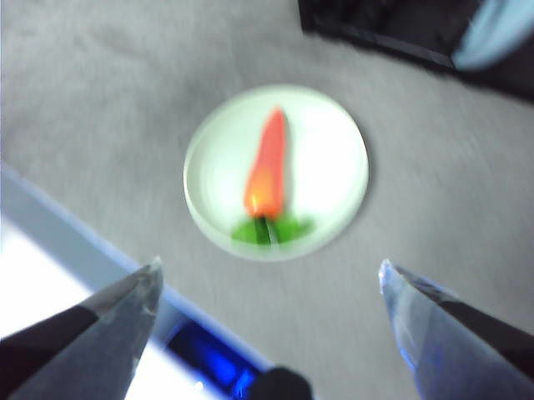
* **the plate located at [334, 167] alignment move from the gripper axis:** 7 cm to the right, 4 cm down
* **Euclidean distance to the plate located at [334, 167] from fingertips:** 29 cm
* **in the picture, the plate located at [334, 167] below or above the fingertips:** above
